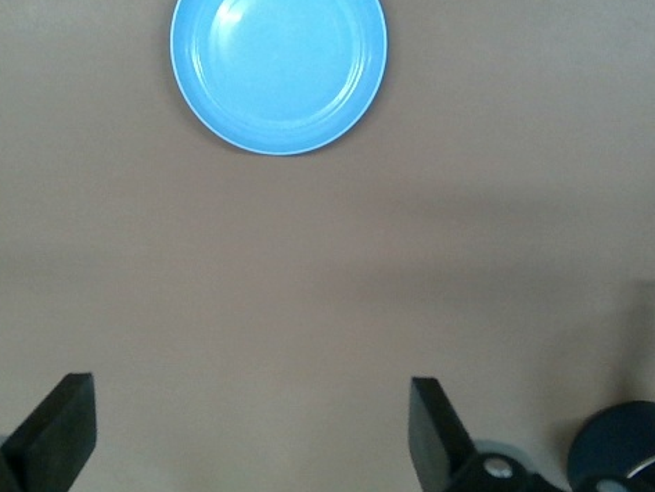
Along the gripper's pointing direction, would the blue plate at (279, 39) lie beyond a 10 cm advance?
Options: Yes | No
Yes

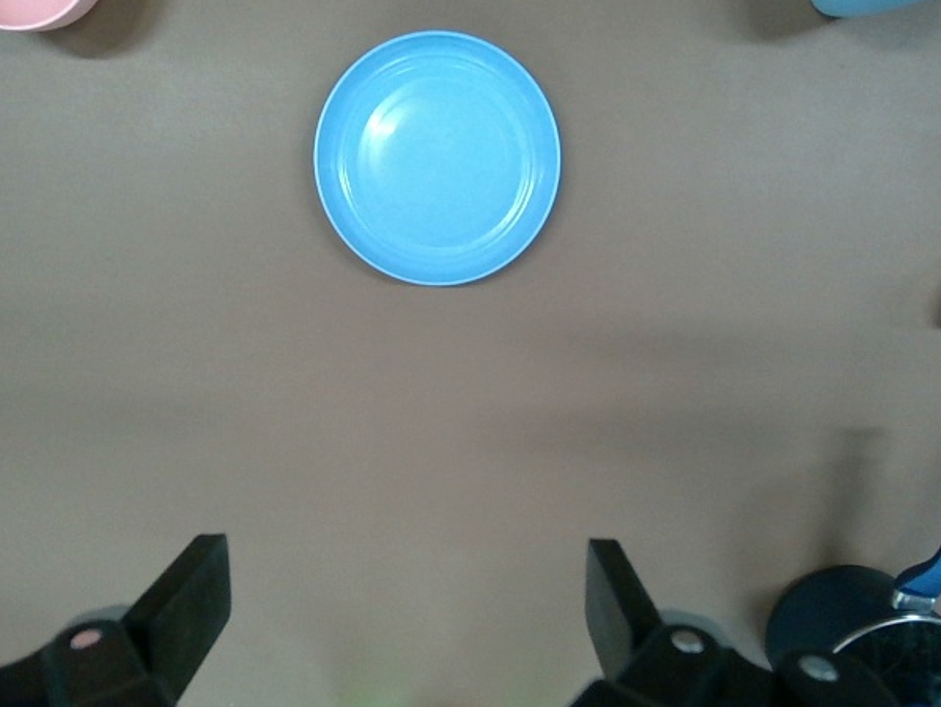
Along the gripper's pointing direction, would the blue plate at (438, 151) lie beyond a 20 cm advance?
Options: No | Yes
Yes

